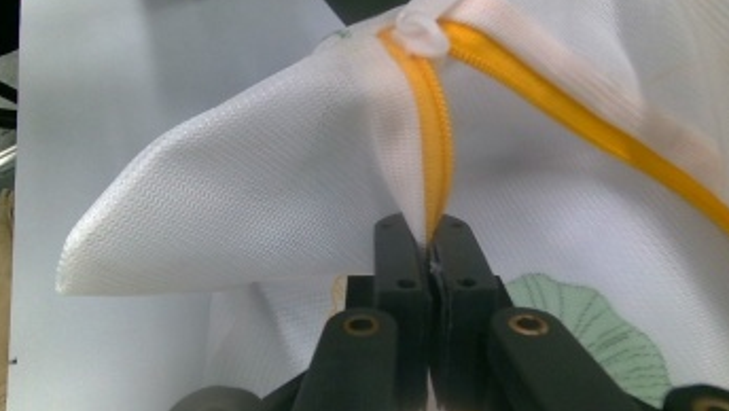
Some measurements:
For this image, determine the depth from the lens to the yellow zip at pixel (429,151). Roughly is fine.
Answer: About 9cm.
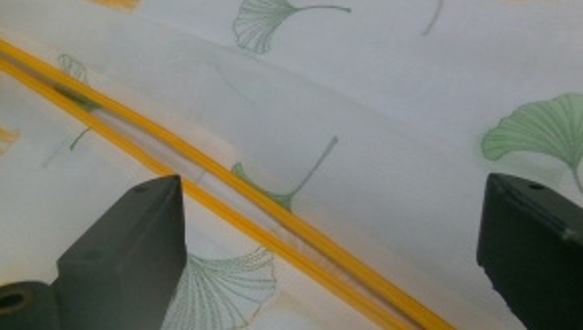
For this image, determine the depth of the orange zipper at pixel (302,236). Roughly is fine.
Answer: About 17cm.
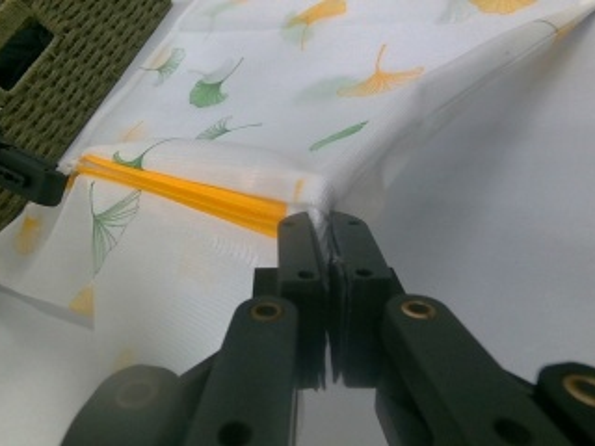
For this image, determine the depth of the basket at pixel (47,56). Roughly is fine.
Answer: About 40cm.
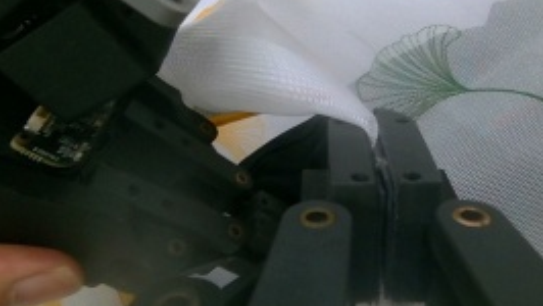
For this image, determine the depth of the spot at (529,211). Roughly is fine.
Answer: About 15cm.
